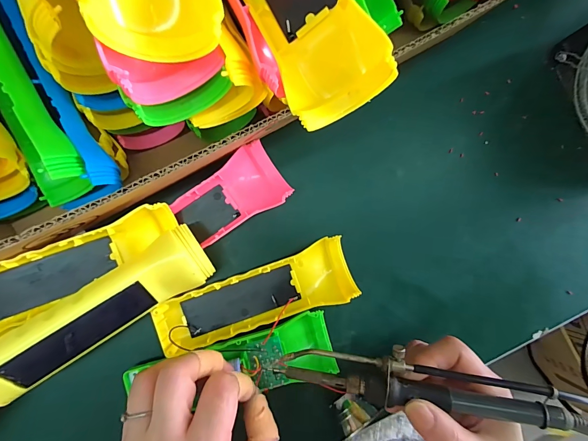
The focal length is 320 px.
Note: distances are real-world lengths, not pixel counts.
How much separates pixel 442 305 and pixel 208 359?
204 mm

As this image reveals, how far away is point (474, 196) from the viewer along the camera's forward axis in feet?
0.956

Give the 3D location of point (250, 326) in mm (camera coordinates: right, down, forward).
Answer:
(-33, 81, 245)

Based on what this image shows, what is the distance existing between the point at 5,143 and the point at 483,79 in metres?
0.371

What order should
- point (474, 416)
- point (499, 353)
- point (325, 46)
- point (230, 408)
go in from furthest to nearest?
point (499, 353) → point (474, 416) → point (230, 408) → point (325, 46)

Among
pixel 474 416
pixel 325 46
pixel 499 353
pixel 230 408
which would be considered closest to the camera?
pixel 325 46

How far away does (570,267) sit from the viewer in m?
0.301

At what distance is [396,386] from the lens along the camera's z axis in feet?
0.685

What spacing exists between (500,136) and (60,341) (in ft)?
1.264

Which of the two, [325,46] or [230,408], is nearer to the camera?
[325,46]

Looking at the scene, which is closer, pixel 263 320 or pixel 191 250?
pixel 191 250

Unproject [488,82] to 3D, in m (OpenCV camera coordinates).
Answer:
(0.180, -0.127, 0.295)

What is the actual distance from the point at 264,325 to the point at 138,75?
183 millimetres

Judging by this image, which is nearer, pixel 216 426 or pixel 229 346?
pixel 216 426

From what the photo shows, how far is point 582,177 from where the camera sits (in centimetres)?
30.3

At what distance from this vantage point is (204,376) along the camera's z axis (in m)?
0.201

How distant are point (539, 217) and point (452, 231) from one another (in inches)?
3.46

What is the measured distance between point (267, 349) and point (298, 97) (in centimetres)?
17.8

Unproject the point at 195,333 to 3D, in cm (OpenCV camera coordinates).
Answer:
(-7.9, 9.1, 25.6)

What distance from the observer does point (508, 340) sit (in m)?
0.286

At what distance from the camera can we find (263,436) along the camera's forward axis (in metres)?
0.205

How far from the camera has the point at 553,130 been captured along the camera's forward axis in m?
0.302

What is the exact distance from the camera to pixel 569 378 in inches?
33.23
